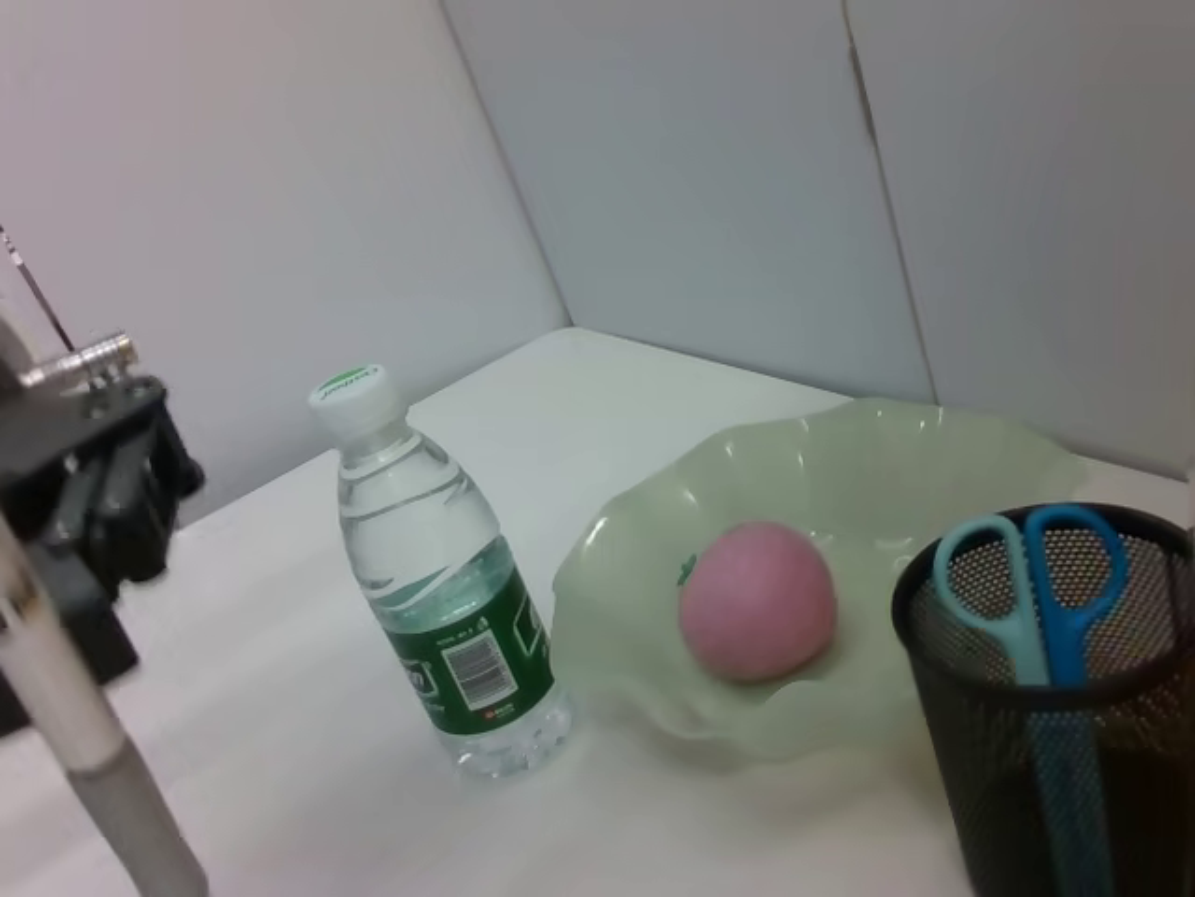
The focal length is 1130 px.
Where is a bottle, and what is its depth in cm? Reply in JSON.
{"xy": [439, 600], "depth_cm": 43.4}
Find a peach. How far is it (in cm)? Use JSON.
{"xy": [753, 600], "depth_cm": 44.5}
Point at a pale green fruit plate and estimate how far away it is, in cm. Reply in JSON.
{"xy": [897, 468], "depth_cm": 52.2}
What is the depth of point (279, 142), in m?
0.828
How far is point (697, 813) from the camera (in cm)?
42.2
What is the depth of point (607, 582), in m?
0.507
